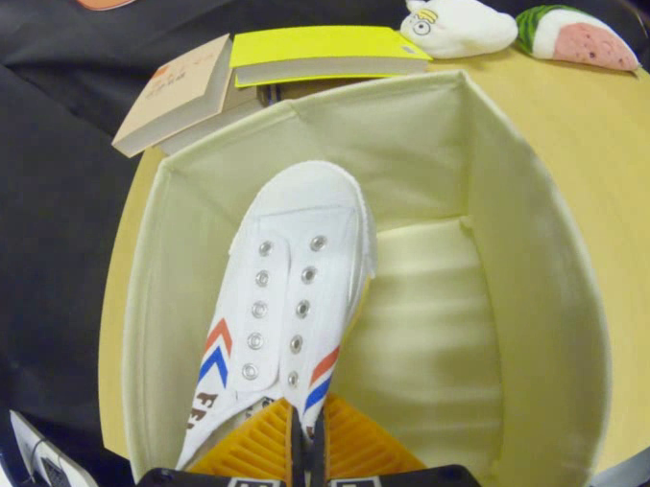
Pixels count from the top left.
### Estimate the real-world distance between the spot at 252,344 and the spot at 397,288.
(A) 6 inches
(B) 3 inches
(A) 6 inches

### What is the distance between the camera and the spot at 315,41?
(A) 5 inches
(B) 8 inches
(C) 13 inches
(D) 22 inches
(C) 13 inches

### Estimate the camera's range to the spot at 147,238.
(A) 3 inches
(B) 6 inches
(B) 6 inches

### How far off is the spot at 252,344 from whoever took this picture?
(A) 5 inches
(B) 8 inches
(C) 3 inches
(A) 5 inches

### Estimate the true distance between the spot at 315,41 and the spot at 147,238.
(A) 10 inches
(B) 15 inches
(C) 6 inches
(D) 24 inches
(B) 15 inches

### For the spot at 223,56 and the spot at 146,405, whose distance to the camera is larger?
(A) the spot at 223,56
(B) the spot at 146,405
(A) the spot at 223,56

